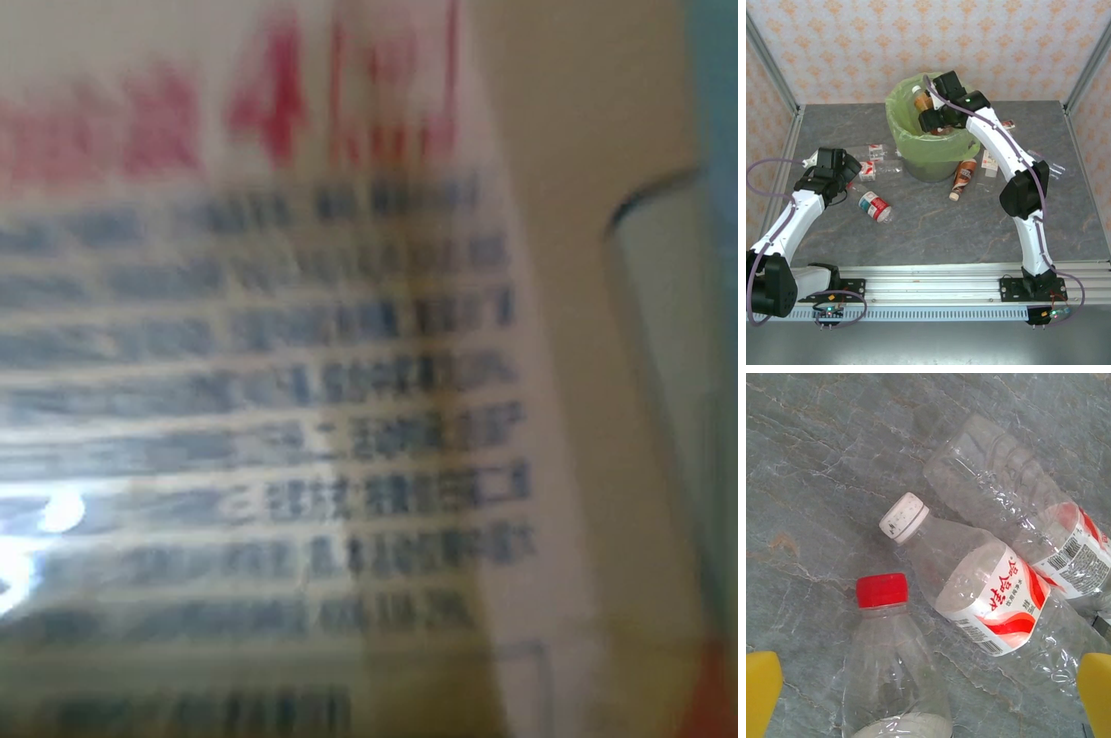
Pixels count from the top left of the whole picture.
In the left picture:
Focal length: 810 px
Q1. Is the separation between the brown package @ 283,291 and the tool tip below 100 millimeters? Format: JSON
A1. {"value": true}

